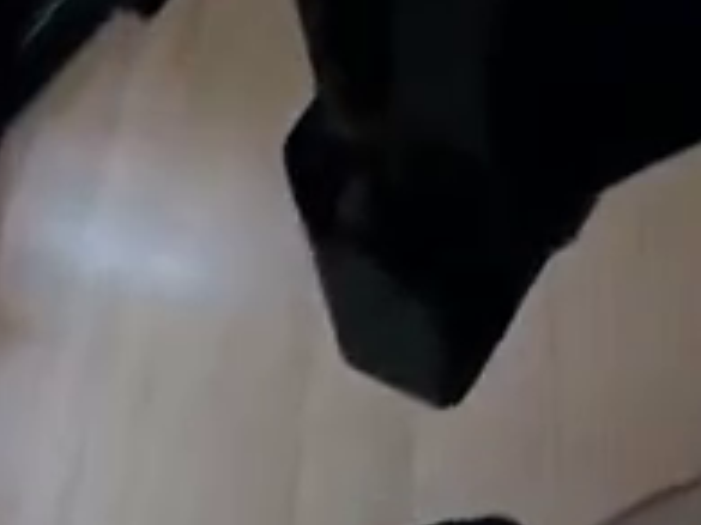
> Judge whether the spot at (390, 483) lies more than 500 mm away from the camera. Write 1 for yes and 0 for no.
0
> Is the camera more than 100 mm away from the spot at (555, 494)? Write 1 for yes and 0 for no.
1
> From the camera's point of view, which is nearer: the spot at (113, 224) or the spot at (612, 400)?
The spot at (612, 400) sits closer.
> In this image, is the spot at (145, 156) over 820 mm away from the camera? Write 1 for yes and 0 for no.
0
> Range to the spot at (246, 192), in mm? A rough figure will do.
Its depth is about 402 mm.
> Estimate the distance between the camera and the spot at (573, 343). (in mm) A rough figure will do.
The camera is 227 mm from the spot at (573, 343).
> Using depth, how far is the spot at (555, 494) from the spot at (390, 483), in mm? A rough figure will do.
About 55 mm, straight-line.
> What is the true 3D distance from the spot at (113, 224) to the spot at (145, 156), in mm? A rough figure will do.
Just about 31 mm.
